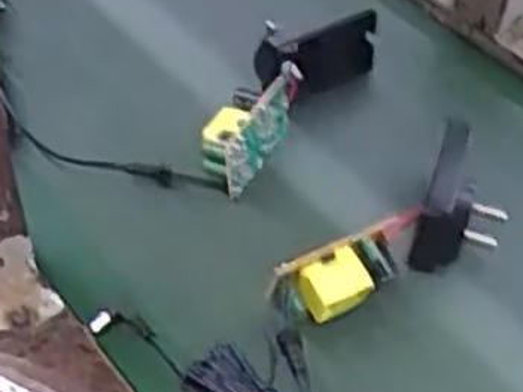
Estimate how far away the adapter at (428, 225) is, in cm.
44.6
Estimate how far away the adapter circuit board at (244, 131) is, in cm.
50.4
